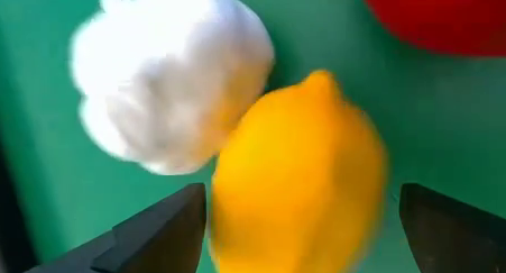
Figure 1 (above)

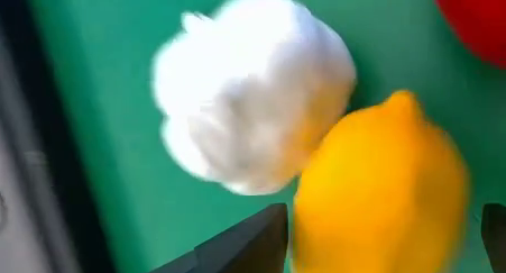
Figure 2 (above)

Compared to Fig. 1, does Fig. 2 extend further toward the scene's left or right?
left
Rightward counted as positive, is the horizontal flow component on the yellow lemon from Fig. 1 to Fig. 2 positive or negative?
positive
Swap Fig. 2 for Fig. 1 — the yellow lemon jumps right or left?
left
